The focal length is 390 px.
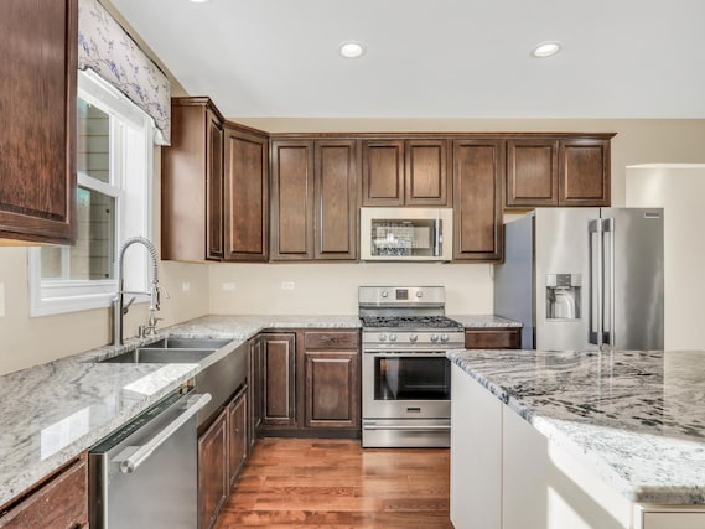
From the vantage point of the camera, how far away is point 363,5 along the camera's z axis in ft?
6.66

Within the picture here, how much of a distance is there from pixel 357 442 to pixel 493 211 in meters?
2.14

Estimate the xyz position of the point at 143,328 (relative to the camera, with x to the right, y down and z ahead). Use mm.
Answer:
(-1152, 354, 2145)

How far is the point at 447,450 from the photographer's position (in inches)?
112

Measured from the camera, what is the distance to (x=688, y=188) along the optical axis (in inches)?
150

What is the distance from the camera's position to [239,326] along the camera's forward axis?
8.89 feet

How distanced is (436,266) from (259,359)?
175 cm

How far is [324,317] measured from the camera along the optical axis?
3.29 meters

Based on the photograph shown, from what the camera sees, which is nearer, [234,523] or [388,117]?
[234,523]

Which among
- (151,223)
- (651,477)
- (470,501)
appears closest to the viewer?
(651,477)

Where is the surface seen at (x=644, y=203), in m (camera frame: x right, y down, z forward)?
(2.86, -0.59, 3.88)

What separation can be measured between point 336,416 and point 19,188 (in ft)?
8.08

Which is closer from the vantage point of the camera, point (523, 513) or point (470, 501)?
point (523, 513)

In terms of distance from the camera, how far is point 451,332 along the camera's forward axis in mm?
2911

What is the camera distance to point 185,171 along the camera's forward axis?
264 cm

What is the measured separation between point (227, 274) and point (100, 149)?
62.2 inches

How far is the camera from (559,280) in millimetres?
2761

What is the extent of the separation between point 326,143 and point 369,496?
8.37ft

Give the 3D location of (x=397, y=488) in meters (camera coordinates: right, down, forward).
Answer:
(0.26, 1.32, 2.32)

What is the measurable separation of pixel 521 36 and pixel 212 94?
2219 mm

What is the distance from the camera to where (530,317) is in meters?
2.83

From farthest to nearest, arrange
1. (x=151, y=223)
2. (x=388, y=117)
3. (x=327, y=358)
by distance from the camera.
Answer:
(x=388, y=117) > (x=327, y=358) > (x=151, y=223)

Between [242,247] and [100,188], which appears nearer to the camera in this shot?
[100,188]
